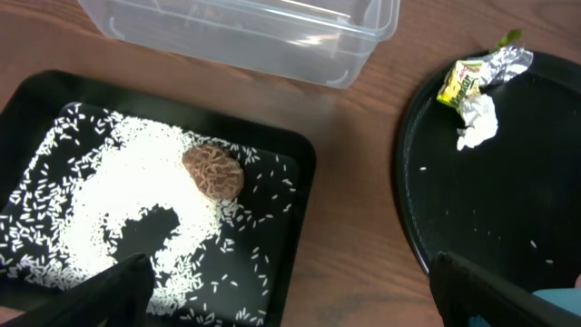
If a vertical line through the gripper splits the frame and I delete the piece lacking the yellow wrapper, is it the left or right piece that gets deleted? Left
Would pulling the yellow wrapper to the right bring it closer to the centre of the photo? No
